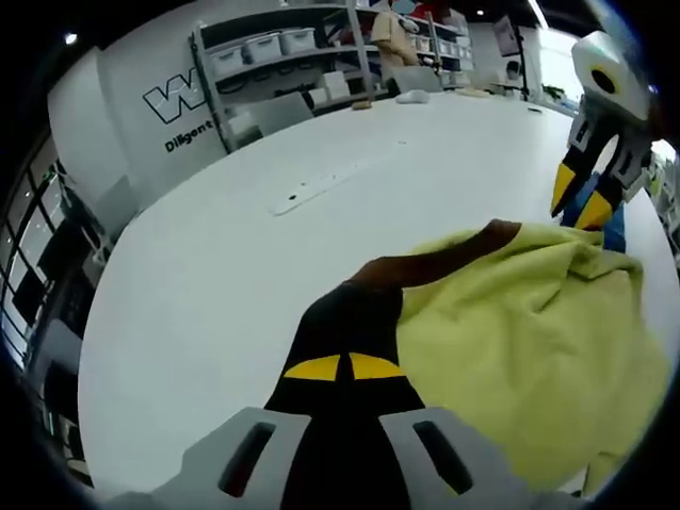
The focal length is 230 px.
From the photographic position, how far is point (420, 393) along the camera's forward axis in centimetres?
9.3

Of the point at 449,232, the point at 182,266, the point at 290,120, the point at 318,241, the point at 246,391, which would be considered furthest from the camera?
the point at 290,120

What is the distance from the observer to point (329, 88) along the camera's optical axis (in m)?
1.759

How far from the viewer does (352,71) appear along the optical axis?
80.15 inches

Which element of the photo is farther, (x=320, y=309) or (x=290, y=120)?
(x=290, y=120)

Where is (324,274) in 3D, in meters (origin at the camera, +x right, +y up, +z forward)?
(-0.012, -0.015, 0.177)

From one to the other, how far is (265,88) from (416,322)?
2.642m

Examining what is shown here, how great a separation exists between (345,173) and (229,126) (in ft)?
5.288

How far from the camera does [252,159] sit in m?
0.517

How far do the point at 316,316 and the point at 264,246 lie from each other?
0.118m

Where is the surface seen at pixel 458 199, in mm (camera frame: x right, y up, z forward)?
(124, 58, 209)

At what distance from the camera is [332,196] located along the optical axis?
26.4 cm

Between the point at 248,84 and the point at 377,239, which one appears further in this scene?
the point at 248,84

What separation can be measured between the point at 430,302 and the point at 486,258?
0.051 metres

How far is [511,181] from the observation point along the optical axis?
218 millimetres

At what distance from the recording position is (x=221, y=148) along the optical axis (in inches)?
74.82

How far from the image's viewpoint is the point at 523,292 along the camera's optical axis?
0.356 ft

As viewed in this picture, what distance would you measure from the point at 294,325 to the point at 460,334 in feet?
0.352

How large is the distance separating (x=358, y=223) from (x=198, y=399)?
20.7 centimetres

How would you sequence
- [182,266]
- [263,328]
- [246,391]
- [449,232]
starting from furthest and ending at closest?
[182,266] → [449,232] → [263,328] → [246,391]

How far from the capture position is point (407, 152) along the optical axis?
0.323 meters

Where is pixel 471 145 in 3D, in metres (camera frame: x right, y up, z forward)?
(0.232, 0.195, 0.317)

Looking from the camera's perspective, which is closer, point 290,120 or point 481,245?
point 481,245
